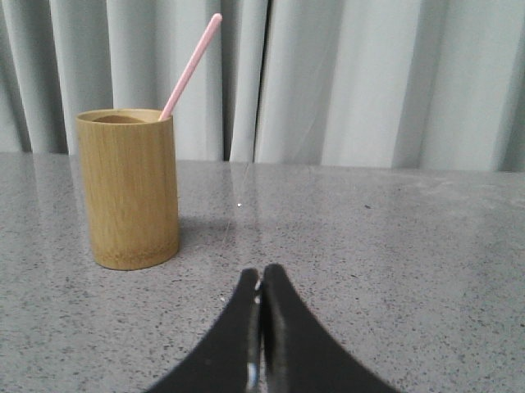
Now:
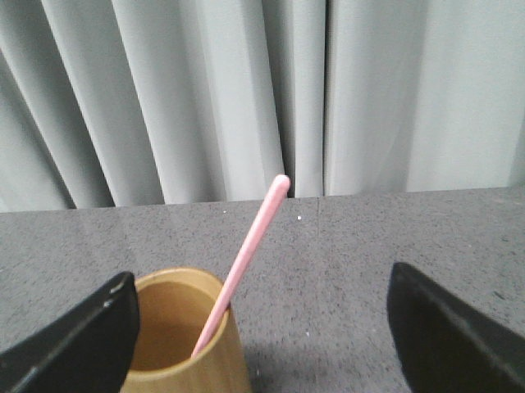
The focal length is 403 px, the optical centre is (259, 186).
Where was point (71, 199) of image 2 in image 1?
[30, 144]
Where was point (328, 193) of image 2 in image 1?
[256, 160]
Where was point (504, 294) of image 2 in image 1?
[371, 206]
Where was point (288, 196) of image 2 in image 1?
[224, 159]
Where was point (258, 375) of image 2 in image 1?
[182, 227]
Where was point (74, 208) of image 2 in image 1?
[29, 151]
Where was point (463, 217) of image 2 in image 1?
[354, 177]
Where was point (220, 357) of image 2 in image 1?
[161, 131]
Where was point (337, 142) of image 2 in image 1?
[267, 116]
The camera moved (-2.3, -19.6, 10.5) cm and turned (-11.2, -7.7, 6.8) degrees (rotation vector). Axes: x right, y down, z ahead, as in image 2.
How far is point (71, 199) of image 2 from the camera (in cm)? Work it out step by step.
Match in image 1: (30, 144)
Lens distortion: small
Without the rotation = (30, 144) rotated by (11.2, 7.7, -6.8) degrees = (83, 91)
Disparity in y = 91 - 199 = -108 px
Pixels from centre = 91 - 186 = -95 px
Depth = (focal length * move down - pixels from centre * move ahead) / disparity = (403 * (-19.6) - (-95) * 10.5) / (-108) = (-7898.8 - (-997.5)) / (-108) = -6901.3 / (-108) = 63.9 cm
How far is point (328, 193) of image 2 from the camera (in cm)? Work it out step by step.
Match in image 1: (256, 160)
Lens distortion: small
Without the rotation = (256, 160) rotated by (11.2, 7.7, -6.8) degrees = (303, 76)
Disparity in y = 76 - 193 = -117 px
Pixels from centre = 76 - 186 = -110 px
Depth = (focal length * move down - pixels from centre * move ahead) / disparity = (403 * (-19.6) - (-110) * 10.5) / (-117) = (-7898.8 - (-1155)) / (-117) = -6743.8 / (-117) = 57.6 cm
